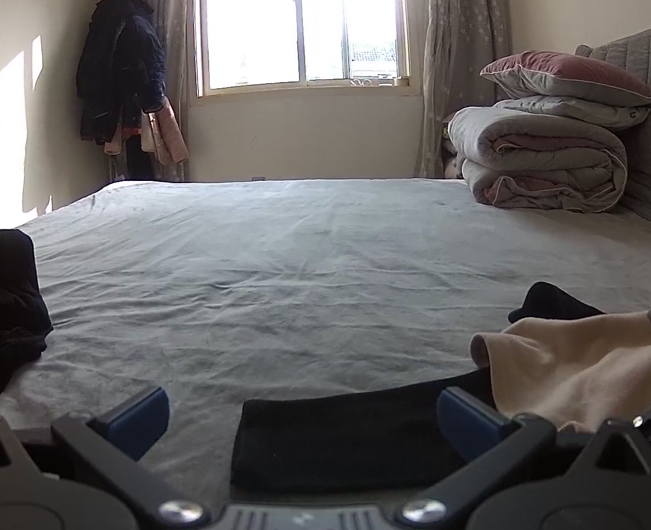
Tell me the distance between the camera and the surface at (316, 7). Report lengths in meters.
It's about 2.42 m away.

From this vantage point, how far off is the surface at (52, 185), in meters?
I'd say 1.99 m.

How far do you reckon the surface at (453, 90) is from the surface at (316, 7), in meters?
~1.06 m

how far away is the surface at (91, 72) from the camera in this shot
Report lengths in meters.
It's 2.03 m away.

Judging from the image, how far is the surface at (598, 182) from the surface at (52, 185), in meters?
That's roughly 2.56 m.

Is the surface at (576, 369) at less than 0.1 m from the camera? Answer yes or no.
no

